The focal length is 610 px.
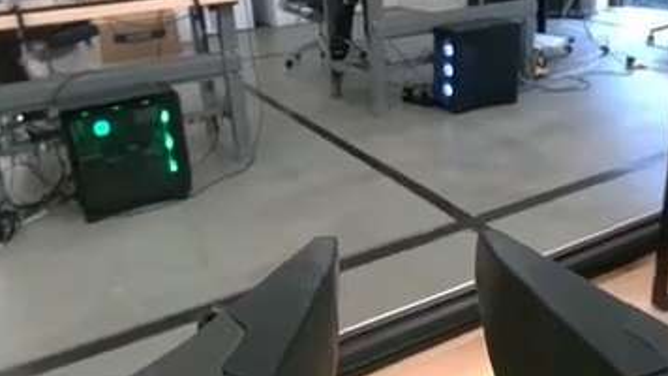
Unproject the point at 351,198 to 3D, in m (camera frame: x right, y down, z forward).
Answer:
(0.076, 0.040, 2.528)

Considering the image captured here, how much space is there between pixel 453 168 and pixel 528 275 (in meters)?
2.653

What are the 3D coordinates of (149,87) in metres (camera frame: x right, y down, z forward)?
(-0.755, -0.413, 2.489)

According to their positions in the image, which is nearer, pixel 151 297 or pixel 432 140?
pixel 151 297

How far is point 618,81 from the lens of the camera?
376.3 centimetres

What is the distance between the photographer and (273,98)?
3.956 m

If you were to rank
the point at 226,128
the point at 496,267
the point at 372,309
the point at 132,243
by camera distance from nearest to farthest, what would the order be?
1. the point at 496,267
2. the point at 372,309
3. the point at 132,243
4. the point at 226,128

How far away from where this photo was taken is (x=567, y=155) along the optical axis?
2.730 m

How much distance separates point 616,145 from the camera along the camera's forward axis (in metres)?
2.805

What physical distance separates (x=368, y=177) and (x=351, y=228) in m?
0.464

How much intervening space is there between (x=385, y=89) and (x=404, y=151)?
0.591 metres

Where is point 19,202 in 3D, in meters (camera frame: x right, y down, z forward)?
(-1.357, 0.058, 2.658)

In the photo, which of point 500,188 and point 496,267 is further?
point 500,188

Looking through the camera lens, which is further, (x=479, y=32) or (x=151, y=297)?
(x=479, y=32)

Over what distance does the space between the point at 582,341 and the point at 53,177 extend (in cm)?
293.2

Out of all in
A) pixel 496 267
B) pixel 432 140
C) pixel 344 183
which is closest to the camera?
pixel 496 267

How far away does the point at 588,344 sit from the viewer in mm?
66

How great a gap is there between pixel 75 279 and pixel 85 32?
1.126 meters

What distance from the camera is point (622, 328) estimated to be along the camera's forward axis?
69 mm

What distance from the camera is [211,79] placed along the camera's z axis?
8.972 feet

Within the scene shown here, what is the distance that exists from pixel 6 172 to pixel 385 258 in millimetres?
1794

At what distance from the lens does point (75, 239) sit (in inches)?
94.19

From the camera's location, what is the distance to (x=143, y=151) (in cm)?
251.4
